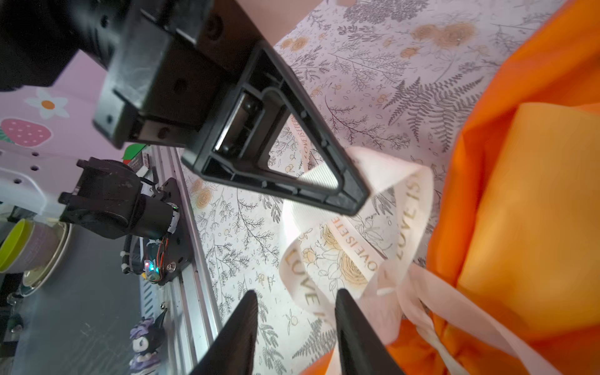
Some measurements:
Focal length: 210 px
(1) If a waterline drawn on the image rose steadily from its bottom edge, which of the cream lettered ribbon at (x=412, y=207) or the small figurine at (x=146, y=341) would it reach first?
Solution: The small figurine.
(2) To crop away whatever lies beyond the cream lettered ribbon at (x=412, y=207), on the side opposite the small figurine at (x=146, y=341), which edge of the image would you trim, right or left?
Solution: Right.
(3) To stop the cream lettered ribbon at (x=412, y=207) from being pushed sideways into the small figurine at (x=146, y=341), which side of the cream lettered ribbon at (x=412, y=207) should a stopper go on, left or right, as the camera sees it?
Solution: Left.
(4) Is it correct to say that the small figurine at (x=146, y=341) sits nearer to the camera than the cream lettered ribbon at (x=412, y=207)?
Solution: No.
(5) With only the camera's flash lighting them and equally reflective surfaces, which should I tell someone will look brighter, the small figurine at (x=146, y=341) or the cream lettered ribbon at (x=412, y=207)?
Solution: The cream lettered ribbon.
